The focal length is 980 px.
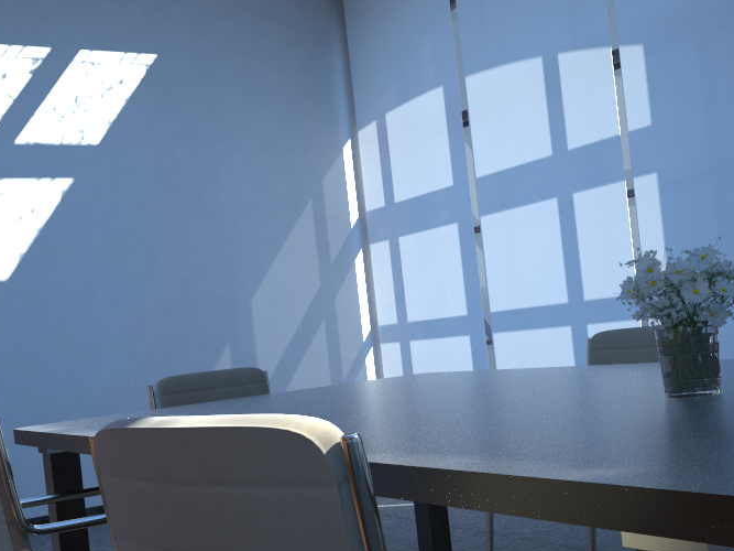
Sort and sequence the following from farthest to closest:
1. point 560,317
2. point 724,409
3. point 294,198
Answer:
point 294,198, point 560,317, point 724,409

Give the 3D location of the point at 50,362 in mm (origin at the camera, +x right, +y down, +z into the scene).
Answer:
(-2018, 548, 6101)

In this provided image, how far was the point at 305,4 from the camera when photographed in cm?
749

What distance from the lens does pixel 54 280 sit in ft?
20.3

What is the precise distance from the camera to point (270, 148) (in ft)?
23.5

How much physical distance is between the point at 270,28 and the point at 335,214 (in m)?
1.44

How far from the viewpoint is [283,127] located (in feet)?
23.8

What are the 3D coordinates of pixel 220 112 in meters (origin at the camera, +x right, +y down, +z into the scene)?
(-1.04, -1.15, 6.98)

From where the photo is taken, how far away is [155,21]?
678cm

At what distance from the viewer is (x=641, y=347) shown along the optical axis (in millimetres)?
3650

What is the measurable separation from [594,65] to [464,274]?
1641 millimetres

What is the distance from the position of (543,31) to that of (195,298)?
9.34ft

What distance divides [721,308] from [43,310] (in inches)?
197

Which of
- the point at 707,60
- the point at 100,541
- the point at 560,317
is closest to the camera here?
the point at 707,60

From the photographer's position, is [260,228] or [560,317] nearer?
[560,317]

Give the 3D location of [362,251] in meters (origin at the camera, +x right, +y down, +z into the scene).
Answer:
(-0.04, -0.18, 7.52)

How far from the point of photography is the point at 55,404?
240 inches

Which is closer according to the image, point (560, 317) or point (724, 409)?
point (724, 409)

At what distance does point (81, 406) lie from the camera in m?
6.18

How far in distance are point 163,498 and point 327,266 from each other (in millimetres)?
6135

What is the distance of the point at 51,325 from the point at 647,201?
145 inches

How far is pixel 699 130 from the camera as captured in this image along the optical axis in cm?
499

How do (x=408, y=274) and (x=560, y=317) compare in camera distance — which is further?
(x=408, y=274)
